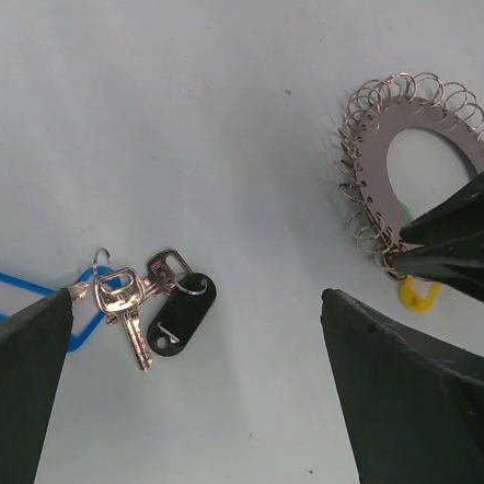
Someone faces the lens and wants the black tag @ 175,323. Starting from the yellow tag @ 418,292, which way should they reach, their right or left? right
Suppose the yellow tag @ 418,292 is to be moved into the black tag @ 175,323's column of the photo. Is the needed shift toward the right? no
